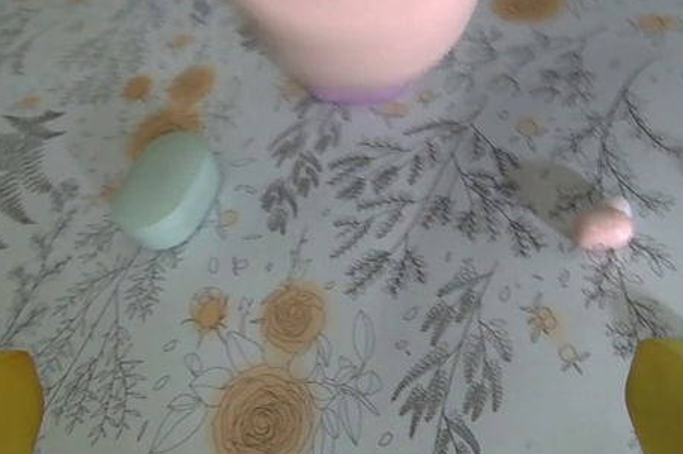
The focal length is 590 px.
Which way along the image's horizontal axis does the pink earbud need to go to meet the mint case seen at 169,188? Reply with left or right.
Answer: left
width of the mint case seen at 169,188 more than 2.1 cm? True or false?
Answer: true
